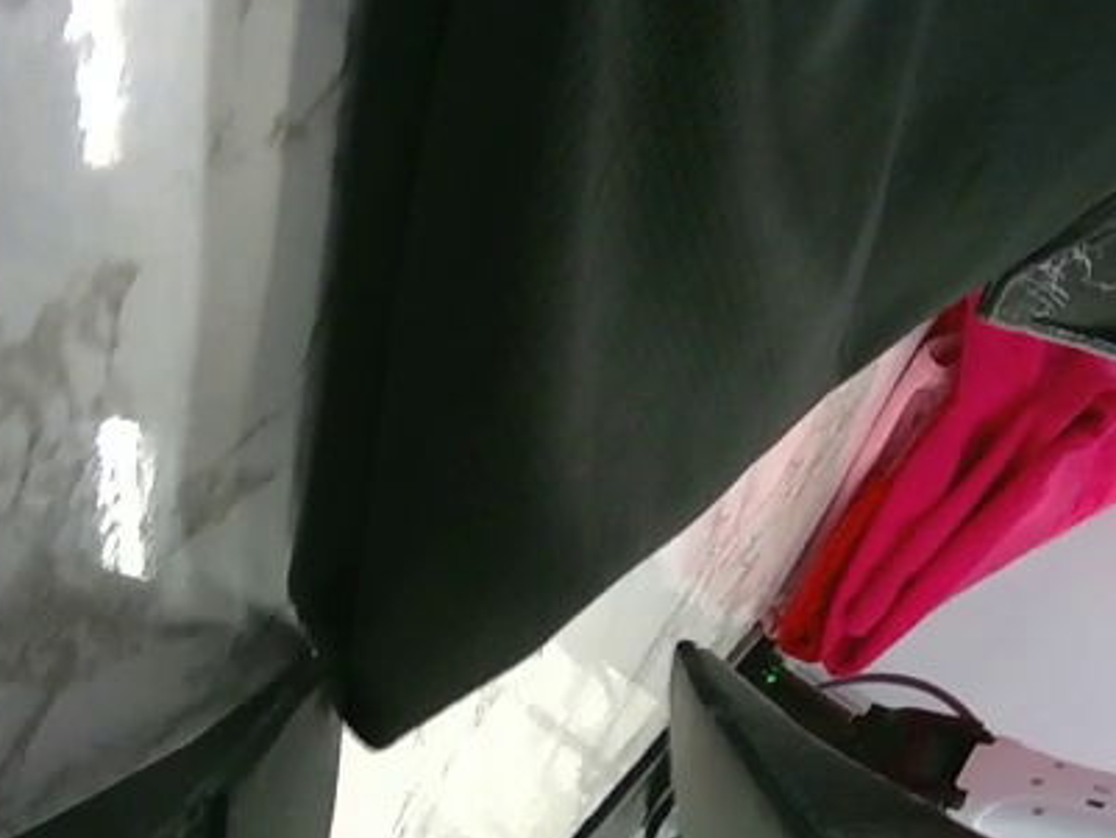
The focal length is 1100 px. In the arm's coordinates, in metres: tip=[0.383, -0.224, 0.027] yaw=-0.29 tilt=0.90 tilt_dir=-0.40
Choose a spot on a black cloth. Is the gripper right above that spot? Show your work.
Black cloth: at (674, 162)
Where the gripper would land: (390, 591)
Error right in the image: about 0.026 m
Error up in the image: about 0.068 m
Image right, in the arm's axes = (cos(yaw), sin(yaw)) = (cos(-0.29), sin(-0.29)) = (0.958, -0.286)
Image up, in the arm's axes = (-sin(yaw), cos(yaw)) = (0.286, 0.958)
Move = error right * image right + error up * image up = 0.026 * (0.958, -0.286) + 0.068 * (0.286, 0.958) = (0.044, 0.058) m
Goal = tip + move = (0.383, -0.224) + (0.044, 0.058) = (0.427, -0.166) m
Length of the move = sqrt(0.044^2 + 0.058^2) = 0.073 m
Lined up (within 0.02 m)? 0.073 >= 0.02, so no
